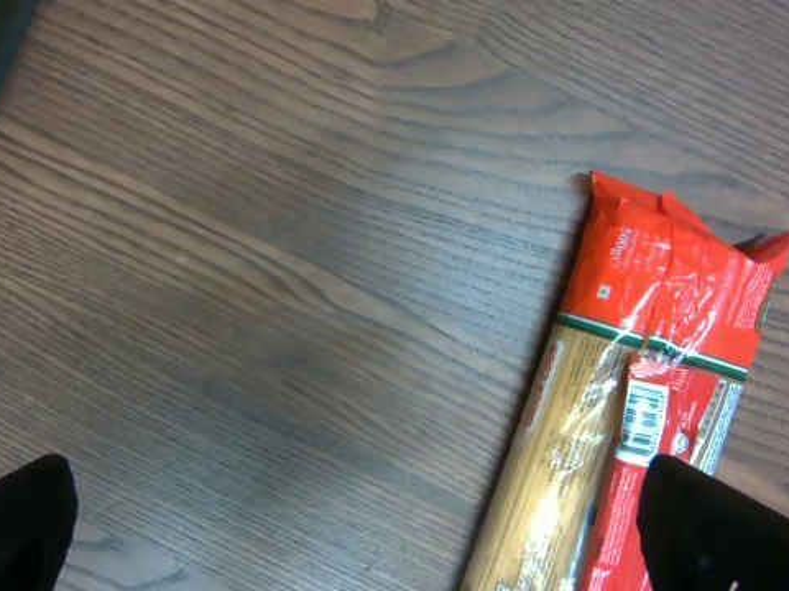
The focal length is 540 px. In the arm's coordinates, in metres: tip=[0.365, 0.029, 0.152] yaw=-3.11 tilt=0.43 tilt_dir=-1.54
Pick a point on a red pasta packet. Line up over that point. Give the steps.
Red pasta packet: at (643, 378)
Going straight down, the gripper lands at: (347, 360)
Offset right in the picture: about 0.119 m
Offset up in the picture: about 0.000 m
Picture right, in the arm's axes = (cos(yaw), sin(yaw)) = (cos(-3.11), sin(-3.11)) = (-1.000, -0.032)
Picture up, in the arm's axes = (-sin(yaw), cos(yaw)) = (0.032, -1.000)
Move = offset right * picture right + offset up * picture up = 0.119 * (-1.000, -0.032) + 0.000 * (0.032, -1.000) = (-0.119, -0.004) m
Target = tip + move = (0.365, 0.029) + (-0.119, -0.004) = (0.246, 0.025) m
Length of the move = sqrt((-0.119)^2 + (-0.004)^2) = 0.119 m
Lined up before the move (within 0.02 m)? 0.119 >= 0.02, so no
